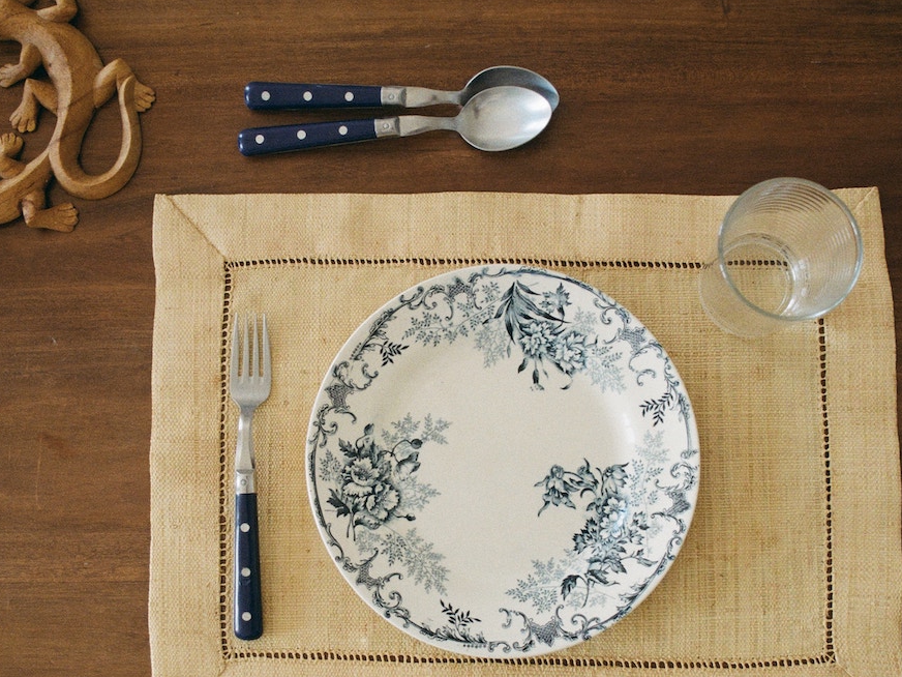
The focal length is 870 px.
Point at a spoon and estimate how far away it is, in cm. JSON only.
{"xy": [389, 95], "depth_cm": 56.1}
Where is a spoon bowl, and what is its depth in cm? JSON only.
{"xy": [509, 79], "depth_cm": 56.8}
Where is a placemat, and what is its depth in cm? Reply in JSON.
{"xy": [731, 580], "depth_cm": 55.3}
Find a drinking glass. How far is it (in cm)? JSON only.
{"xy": [781, 258], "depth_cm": 56.5}
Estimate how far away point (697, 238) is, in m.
0.564
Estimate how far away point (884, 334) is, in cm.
55.9
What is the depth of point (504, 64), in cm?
58.2
